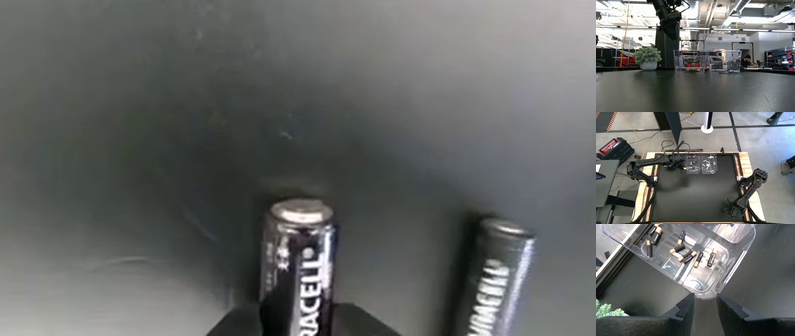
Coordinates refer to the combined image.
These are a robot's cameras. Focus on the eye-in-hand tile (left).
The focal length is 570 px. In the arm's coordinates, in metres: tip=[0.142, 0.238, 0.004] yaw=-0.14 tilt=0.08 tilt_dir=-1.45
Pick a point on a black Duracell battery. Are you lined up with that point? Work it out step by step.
Black Duracell battery: at (296, 315)
Where the gripper would land: (291, 328)
Gap right in the picture ≈ -0.001 m
Gap up in the picture ≈ 0.008 m
Picture right, in the arm's axes = (cos(yaw), sin(yaw)) = (cos(-0.14), sin(-0.14)) = (0.990, -0.140)
Picture up, in the arm's axes = (-sin(yaw), cos(yaw)) = (0.140, 0.990)
Move = gap right × picture right + gap up × picture up = -0.001 × (0.990, -0.140) + 0.008 × (0.140, 0.990) = (0.000, 0.008) m
Goal = tip + move = (0.142, 0.238) + (0.000, 0.008) = (0.142, 0.246) m
Distance to move = √(0.000² + 0.008²) = 0.008 m
Lined up (within 0.02 m)? 0.008 < 0.02, so yes
